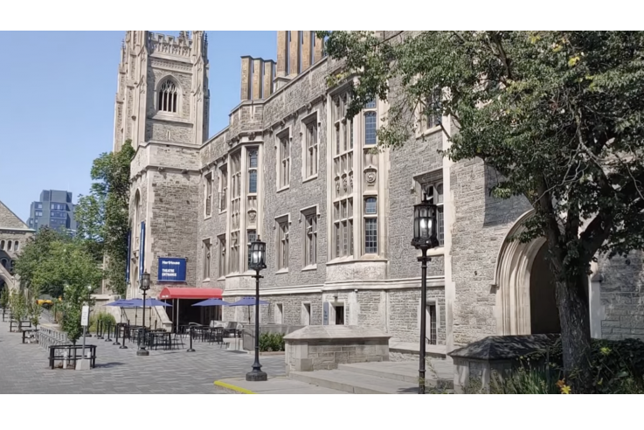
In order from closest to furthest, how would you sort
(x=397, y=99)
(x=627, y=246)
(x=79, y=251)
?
(x=627, y=246), (x=397, y=99), (x=79, y=251)

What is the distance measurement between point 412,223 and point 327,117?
6.44m

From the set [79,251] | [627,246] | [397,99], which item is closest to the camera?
[627,246]

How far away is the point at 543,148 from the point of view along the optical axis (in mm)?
9186

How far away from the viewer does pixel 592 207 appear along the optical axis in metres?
9.50

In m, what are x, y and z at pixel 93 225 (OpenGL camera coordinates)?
(-17.52, -0.84, -52.84)

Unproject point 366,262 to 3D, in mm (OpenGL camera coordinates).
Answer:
(1464, -1564, -22601)

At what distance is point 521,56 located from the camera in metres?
9.92

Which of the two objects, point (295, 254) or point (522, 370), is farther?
point (295, 254)

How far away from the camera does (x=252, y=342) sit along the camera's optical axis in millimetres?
25735

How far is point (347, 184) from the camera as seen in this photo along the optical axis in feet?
79.0

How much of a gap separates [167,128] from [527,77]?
73.2m

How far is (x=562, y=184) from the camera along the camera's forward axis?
9.13 meters

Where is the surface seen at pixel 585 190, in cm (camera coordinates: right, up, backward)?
(359, 33, -940)

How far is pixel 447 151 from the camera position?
10.7 meters

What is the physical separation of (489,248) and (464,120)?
6218mm

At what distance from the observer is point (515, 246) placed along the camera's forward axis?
15.1 meters

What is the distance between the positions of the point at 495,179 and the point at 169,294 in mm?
23970

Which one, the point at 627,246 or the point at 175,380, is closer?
the point at 627,246

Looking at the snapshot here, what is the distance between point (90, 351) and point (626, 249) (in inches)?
670

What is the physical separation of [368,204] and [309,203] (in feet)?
17.7

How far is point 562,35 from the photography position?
9290 mm

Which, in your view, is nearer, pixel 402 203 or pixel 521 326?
pixel 521 326
